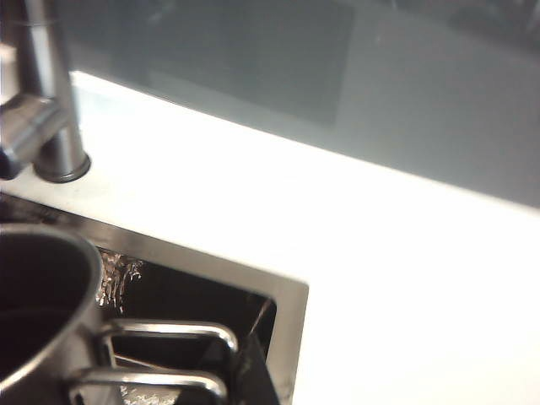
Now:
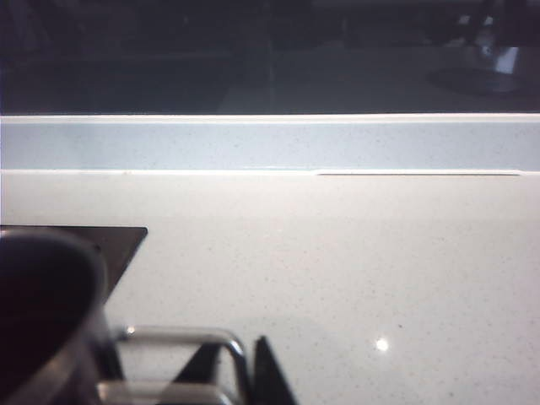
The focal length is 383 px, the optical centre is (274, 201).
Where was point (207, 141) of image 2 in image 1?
[365, 190]
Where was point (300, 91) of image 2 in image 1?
[471, 173]
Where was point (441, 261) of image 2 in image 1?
out of view
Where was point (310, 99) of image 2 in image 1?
[474, 181]
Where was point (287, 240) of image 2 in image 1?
[431, 337]
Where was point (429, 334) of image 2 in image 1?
out of view
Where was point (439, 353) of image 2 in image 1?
out of view
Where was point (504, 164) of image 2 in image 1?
out of view
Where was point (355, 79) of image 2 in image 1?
[527, 181]
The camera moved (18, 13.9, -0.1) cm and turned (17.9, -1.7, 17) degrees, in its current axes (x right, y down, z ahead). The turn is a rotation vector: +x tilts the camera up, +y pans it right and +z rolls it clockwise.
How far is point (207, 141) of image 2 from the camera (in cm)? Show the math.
Match in image 1: (365, 190)
Lens distortion: small
Without the rotation = (365, 190) rotated by (-17.9, 1.7, -17) degrees = (391, 282)
Disparity in x = 391 - 207 = 184 px
Pixels from centre = 391 - 274 = 117 px
Depth = (focal length × move right - pixels from centre × move ahead) / disparity = (383 × 18 - 117 × (-0.1)) / 184 = (6894 - (-11.7)) / 184 = 6905.7 / 184 = 37.5 cm
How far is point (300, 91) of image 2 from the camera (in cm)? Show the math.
Match in image 1: (471, 173)
Lens distortion: small
Without the rotation = (471, 173) rotated by (-17.9, 1.7, -17) degrees = (487, 233)
Disparity in x = 487 - 300 = 187 px
Pixels from centre = 487 - 274 = 213 px
Depth = (focal length × move right - pixels from centre × move ahead) / disparity = (383 × 18 - 213 × (-0.1)) / 187 = (6894 - (-21.3)) / 187 = 6915.3 / 187 = 37.0 cm
